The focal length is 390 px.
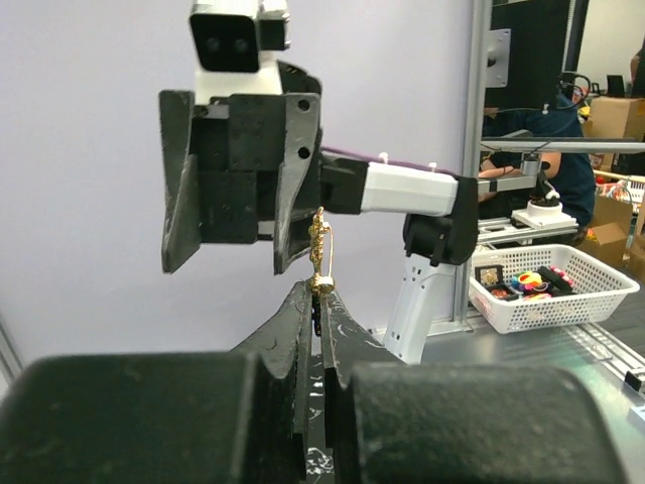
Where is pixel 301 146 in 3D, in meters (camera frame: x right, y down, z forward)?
(-0.014, -0.062, 0.245)

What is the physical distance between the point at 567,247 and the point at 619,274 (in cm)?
17.3

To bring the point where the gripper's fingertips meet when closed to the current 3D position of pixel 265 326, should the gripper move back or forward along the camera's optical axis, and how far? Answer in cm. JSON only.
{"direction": "back", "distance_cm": 4.6}

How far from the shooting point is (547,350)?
2.757 feet

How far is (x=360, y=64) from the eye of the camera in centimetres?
71.8

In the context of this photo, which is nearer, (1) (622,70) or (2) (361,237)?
(2) (361,237)

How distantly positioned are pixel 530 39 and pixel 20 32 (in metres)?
0.940

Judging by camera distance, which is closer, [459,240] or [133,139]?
[459,240]

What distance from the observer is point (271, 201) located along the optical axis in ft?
0.937

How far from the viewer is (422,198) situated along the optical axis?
496 millimetres

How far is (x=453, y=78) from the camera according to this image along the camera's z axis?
29.65 inches

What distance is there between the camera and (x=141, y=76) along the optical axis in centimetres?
68.5

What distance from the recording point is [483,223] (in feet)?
4.955

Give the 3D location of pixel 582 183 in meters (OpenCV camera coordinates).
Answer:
(1.013, -0.246, 1.526)

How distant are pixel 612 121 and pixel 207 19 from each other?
3.791 metres

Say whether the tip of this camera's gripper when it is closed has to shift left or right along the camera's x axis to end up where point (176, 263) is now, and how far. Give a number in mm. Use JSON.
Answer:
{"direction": "left", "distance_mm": 77}

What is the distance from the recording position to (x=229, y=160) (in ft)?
0.878

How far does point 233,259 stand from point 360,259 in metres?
0.280

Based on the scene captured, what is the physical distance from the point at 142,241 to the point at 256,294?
263 millimetres

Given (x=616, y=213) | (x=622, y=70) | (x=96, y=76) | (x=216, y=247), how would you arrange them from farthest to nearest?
(x=622, y=70) → (x=616, y=213) → (x=216, y=247) → (x=96, y=76)

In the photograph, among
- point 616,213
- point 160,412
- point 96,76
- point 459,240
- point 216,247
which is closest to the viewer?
point 160,412

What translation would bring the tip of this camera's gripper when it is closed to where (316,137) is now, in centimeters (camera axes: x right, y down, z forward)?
(-0.3, -8.9, 10.3)

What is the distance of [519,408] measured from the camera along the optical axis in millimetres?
33

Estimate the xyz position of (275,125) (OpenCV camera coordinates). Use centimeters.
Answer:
(-3.3, -8.1, 26.4)

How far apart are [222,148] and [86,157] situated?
0.594m

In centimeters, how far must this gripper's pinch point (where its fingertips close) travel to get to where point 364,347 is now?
6.1

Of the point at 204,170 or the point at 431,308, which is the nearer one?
the point at 204,170
